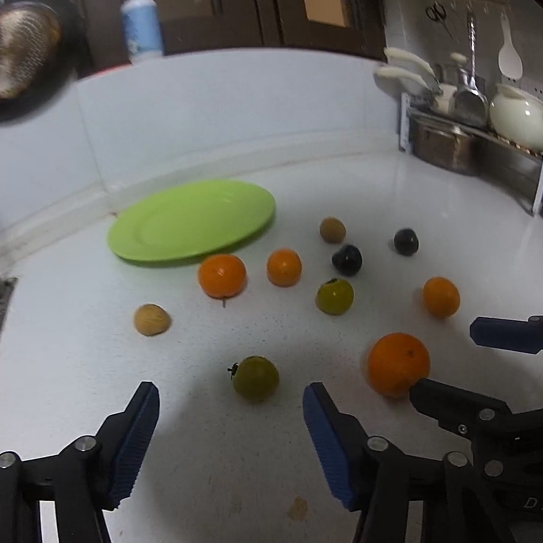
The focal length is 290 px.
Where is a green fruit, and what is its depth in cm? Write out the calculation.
Location: (256, 378)
Edges: (234, 389), (276, 368)
Apparent size = sqrt((276 - 234)**2 + (389 - 368)**2) = 47 px
True size ~ 2.7 cm
Distance = focal length * true size / apparent size = 290 * 2.7 / 47 = 16.7 cm
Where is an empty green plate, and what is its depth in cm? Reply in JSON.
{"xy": [192, 219], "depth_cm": 36.5}
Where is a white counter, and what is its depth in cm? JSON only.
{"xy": [215, 465], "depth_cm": 14.9}
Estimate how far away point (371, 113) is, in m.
0.50
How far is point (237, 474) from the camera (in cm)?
14.4
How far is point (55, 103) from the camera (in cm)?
29.2
